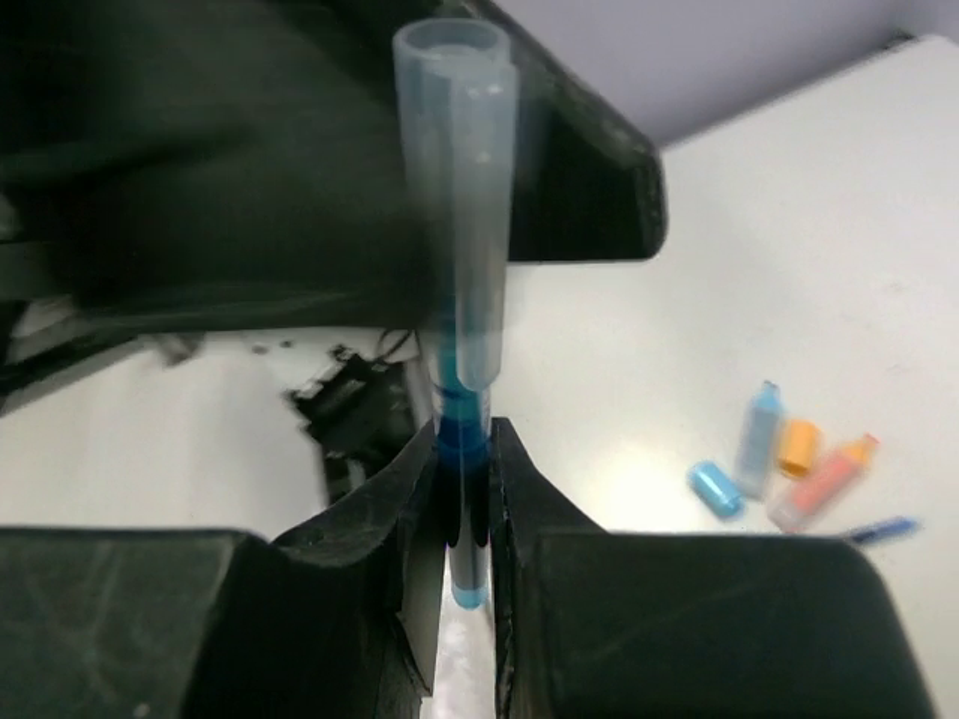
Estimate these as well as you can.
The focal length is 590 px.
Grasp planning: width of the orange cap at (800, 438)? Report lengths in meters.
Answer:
Approximately 0.026 meters.
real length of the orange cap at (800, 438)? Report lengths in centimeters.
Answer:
Approximately 4.5 centimeters.
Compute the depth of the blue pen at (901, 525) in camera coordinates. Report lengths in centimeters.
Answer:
Approximately 42.1 centimeters.
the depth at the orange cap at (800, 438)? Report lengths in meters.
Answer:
Approximately 0.461 meters.
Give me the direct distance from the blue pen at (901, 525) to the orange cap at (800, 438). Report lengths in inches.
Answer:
Approximately 3.5 inches.
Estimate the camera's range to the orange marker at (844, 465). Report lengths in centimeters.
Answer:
Approximately 44.5 centimeters.
